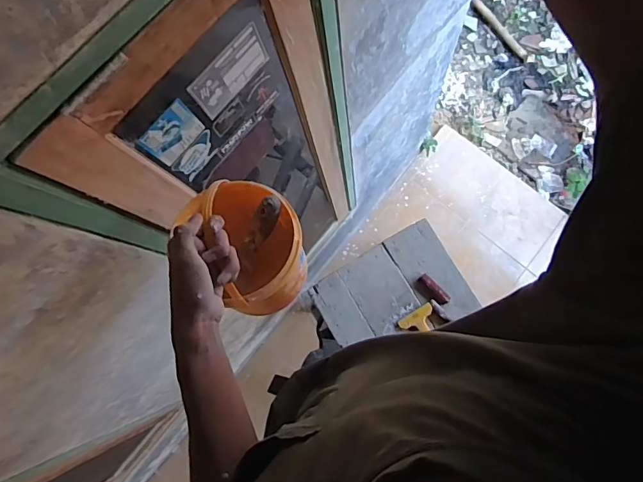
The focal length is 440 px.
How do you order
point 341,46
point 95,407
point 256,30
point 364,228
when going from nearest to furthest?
point 256,30, point 341,46, point 95,407, point 364,228

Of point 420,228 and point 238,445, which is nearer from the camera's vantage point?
point 238,445

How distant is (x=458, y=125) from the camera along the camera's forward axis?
2364 mm

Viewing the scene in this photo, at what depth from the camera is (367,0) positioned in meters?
0.740

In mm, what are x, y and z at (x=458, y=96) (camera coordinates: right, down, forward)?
(789, -818, 2389)

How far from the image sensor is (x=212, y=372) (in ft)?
1.492

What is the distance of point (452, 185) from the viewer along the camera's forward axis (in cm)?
226.3

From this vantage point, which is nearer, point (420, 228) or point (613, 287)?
point (613, 287)

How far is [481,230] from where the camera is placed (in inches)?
86.05

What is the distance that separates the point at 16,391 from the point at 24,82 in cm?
52.2

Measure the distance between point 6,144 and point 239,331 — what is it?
4.519ft

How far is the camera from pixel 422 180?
2.283 meters

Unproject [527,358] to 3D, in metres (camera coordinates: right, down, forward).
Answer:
(0.139, 0.079, 0.282)

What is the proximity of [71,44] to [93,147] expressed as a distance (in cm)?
13.3

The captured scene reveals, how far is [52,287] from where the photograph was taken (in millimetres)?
613

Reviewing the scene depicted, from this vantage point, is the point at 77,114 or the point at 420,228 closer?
the point at 77,114

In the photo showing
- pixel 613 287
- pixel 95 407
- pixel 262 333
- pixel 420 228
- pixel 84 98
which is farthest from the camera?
pixel 262 333

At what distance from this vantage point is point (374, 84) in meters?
1.048

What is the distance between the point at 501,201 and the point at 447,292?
125.6 cm

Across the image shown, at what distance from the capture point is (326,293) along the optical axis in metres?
1.196

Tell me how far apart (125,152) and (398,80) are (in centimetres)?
83.6

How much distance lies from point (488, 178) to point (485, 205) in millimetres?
154

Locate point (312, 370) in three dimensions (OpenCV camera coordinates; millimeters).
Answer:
(-8, 166, 569)
